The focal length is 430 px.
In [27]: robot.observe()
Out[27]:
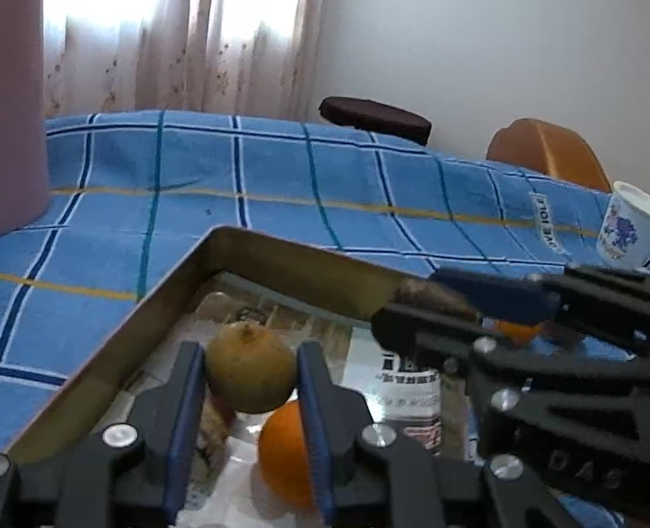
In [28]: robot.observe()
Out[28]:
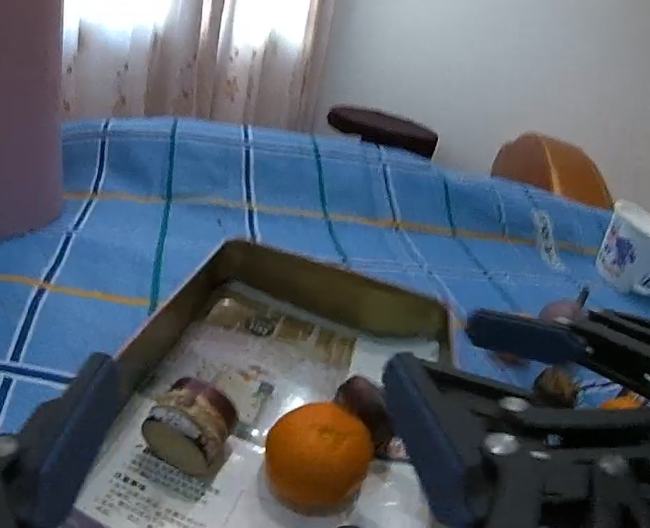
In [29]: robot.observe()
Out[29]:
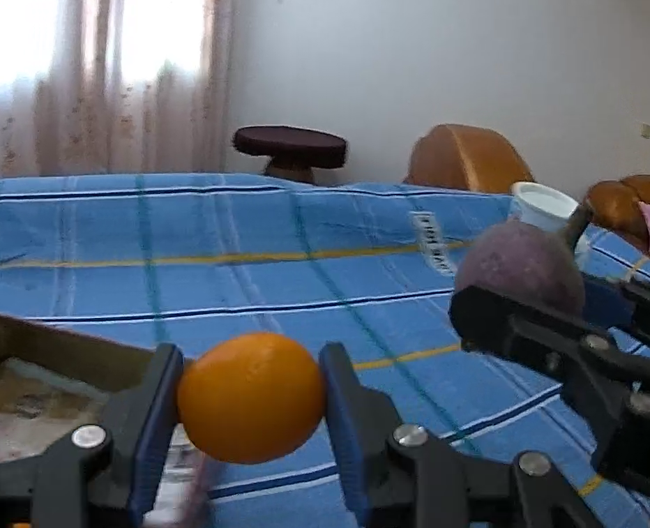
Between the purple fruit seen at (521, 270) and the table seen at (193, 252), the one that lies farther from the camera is the table.
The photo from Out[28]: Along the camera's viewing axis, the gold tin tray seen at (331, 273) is 0.3 m out.
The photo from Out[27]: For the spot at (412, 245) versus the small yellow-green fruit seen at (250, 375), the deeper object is the spot at (412, 245).
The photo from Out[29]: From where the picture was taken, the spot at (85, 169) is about 1.2 m away.
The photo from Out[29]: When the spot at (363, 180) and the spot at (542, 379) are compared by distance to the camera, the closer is the spot at (542, 379).
